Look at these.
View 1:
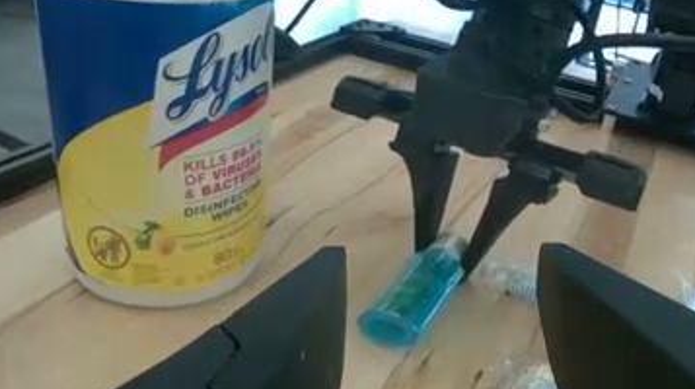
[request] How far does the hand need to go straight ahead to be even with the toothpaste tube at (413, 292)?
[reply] 19.4 cm
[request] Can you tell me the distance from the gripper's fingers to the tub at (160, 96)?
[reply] 20.1 cm
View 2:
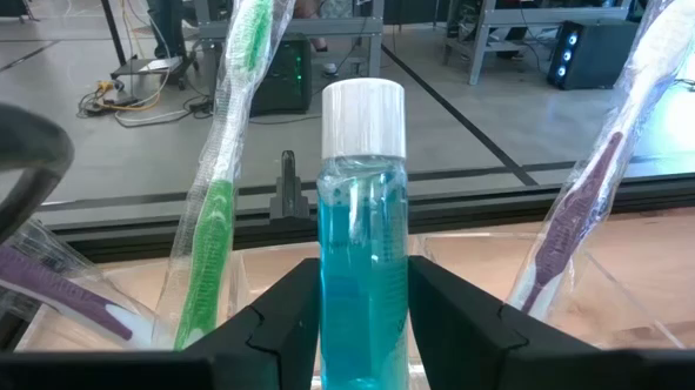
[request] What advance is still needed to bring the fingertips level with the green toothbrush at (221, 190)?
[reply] 2.3 cm
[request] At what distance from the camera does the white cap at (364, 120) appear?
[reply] 9.3 cm
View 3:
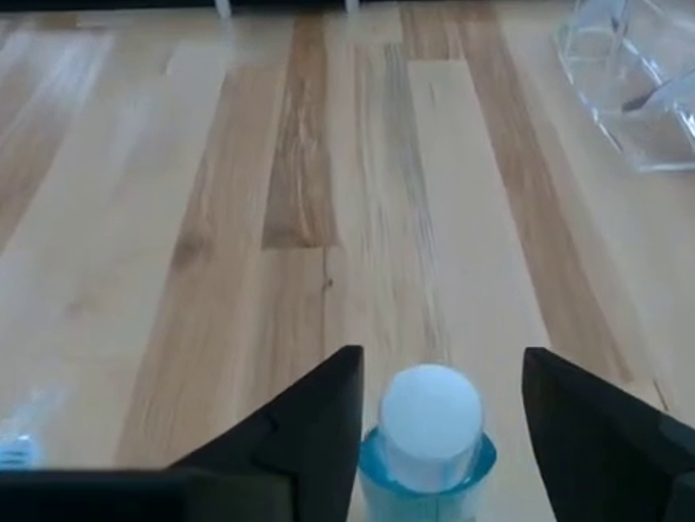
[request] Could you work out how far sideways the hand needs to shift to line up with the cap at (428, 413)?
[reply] 0.3 cm left
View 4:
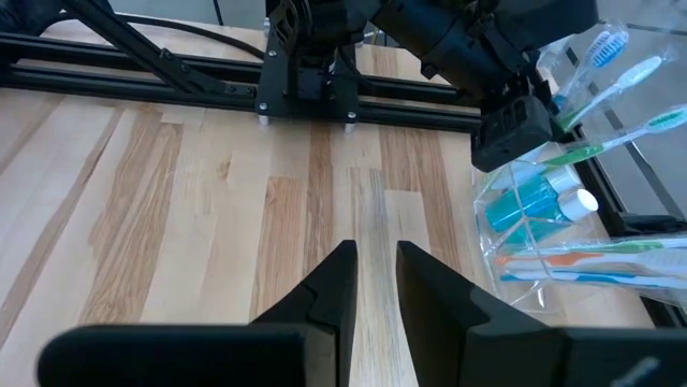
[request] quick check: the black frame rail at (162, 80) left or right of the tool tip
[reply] left
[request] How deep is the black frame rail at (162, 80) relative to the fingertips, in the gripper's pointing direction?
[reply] 32.4 cm
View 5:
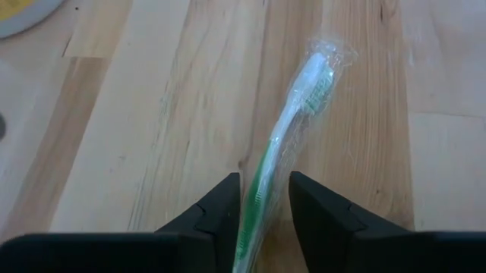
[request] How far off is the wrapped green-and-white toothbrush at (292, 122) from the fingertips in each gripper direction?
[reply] 1.5 cm right; 2.0 cm up; 2.7 cm forward
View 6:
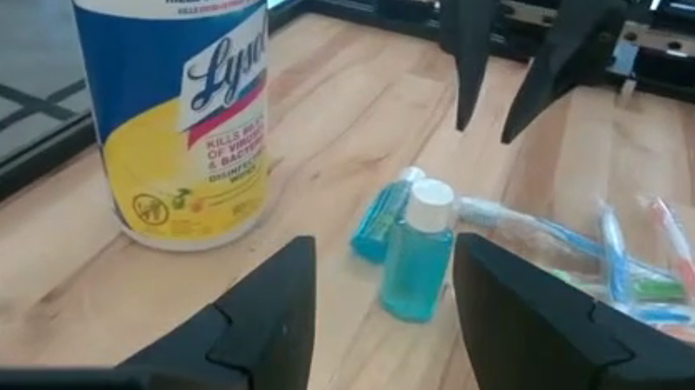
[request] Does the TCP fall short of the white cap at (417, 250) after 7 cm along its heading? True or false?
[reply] true
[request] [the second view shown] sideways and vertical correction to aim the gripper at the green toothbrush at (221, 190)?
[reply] 4.6 cm left; 1.7 cm up
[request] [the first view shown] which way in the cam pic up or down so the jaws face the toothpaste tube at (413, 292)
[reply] down
